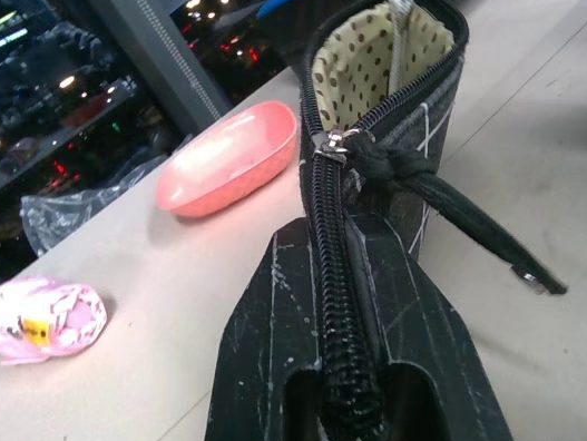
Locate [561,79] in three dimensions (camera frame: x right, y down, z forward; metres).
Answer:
(0.183, -0.096, 0.296)

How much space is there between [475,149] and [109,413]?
0.292 m

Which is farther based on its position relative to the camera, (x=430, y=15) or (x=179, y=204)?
(x=179, y=204)

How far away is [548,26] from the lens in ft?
1.192

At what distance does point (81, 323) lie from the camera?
33.8 centimetres

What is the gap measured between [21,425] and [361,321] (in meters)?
0.360

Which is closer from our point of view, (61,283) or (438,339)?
(438,339)

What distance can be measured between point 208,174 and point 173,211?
6.9cm

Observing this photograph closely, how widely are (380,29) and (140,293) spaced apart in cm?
30.6

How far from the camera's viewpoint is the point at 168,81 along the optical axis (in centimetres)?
89.4

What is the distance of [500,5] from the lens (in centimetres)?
44.8

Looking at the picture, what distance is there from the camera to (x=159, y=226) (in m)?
0.486

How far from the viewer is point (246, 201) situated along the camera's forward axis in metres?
0.415

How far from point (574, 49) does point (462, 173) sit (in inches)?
5.62

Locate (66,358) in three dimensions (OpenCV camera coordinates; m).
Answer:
(-0.189, 0.115, 0.364)

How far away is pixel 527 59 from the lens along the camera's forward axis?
13.36 inches

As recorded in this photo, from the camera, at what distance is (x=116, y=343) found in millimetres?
339

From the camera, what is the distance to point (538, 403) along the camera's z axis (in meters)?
0.157

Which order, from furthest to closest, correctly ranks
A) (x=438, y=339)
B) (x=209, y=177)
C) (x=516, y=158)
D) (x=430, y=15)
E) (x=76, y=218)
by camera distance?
1. (x=76, y=218)
2. (x=209, y=177)
3. (x=516, y=158)
4. (x=430, y=15)
5. (x=438, y=339)

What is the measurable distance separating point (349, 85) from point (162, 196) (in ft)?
1.077

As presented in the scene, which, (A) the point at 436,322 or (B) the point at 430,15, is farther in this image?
(B) the point at 430,15

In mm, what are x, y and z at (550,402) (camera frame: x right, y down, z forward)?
(90, 64, 156)

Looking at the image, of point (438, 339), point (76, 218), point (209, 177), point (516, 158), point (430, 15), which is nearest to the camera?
point (438, 339)
